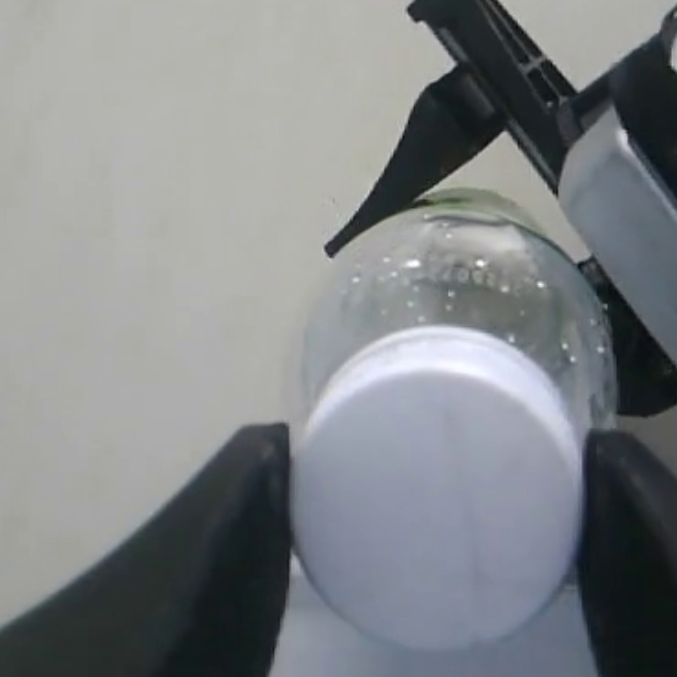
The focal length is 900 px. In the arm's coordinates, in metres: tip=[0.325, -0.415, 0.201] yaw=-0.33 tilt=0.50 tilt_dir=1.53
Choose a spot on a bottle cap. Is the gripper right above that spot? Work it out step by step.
Bottle cap: at (438, 507)
Spot straight below the gripper: (530, 409)
Offset right in the image: about 0.002 m
Offset up in the image: about 0.002 m
Image right, in the arm's axes = (cos(yaw), sin(yaw)) = (cos(-0.33), sin(-0.33)) = (0.946, -0.324)
Image up, in the arm's axes = (-sin(yaw), cos(yaw)) = (0.324, 0.946)
Move = offset right * image right + offset up * image up = 0.002 * (0.946, -0.324) + 0.002 * (0.324, 0.946) = (0.003, 0.001) m
Target = tip + move = (0.325, -0.415) + (0.003, 0.001) = (0.328, -0.414) m
Length of the move = sqrt(0.003^2 + 0.001^2) = 0.003 m
Lined up (within 0.02 m)? 0.003 < 0.02, so yes
